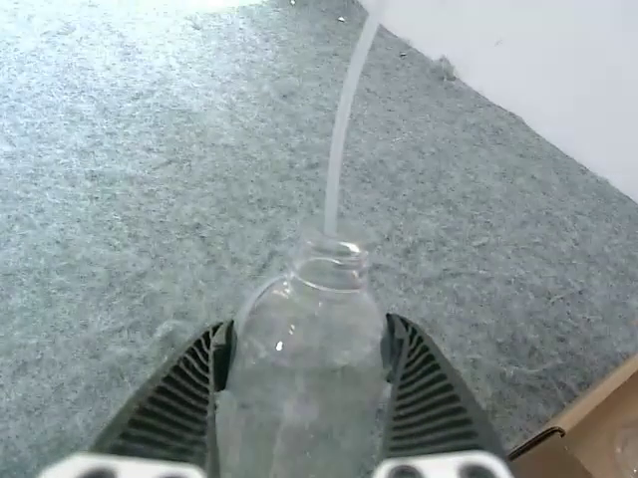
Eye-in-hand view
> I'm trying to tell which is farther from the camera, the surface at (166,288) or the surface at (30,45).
The surface at (30,45) is further away.
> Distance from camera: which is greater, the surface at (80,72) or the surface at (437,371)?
The surface at (80,72) lies farther out.
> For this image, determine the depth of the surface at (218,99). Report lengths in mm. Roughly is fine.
That's 346 millimetres.
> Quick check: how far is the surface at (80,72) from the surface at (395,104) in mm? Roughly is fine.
They're about 249 millimetres apart.
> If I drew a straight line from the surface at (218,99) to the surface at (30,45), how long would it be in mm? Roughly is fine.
About 157 millimetres, straight-line.
